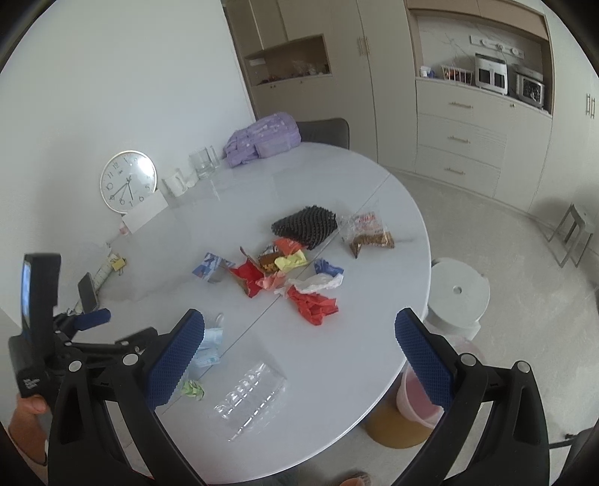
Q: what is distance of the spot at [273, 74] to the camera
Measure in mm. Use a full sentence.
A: From where the picture was taken, the spot at [273, 74] is about 2315 mm away.
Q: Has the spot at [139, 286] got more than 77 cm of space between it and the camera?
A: No
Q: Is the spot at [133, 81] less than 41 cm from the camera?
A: No
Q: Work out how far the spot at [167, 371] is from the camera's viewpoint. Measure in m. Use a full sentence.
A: In camera coordinates, the spot at [167, 371] has a depth of 0.073 m.
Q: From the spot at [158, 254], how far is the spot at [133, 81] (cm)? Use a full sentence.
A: As the crow flies, the spot at [158, 254] to the spot at [133, 81] is 71.7 cm.
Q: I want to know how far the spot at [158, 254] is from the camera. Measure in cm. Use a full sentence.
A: The camera sees the spot at [158, 254] at a depth of 59.8 cm.
